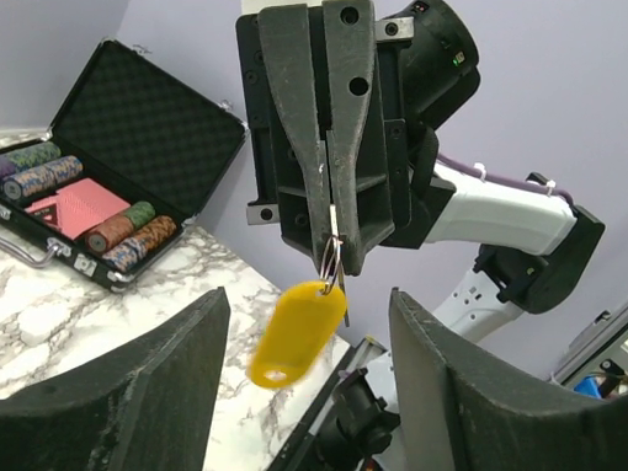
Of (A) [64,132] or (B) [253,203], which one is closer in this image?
(B) [253,203]

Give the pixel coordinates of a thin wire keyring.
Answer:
(329, 265)

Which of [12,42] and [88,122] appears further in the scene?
[88,122]

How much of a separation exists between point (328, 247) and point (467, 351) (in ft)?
0.207

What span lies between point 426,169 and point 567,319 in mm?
598

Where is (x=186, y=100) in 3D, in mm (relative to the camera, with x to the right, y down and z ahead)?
(-225, -240, 864)

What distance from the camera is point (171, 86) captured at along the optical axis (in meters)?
0.862

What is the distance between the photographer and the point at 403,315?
12.6cm

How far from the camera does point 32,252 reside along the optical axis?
2.206 feet

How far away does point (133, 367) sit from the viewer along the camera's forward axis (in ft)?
0.292

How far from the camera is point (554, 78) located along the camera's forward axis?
2.287 ft

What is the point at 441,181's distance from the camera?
1.188 ft

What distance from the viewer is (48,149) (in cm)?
81.8

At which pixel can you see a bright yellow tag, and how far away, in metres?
(294, 336), 0.148 metres

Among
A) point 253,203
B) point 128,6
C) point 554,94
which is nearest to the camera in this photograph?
point 253,203

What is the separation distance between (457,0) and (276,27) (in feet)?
2.043

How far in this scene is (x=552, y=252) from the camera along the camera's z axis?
46.8 centimetres

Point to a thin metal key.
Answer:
(346, 317)

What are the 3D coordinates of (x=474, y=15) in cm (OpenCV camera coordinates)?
(24.0, -32.8, 71.2)

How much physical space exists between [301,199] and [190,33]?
796 millimetres
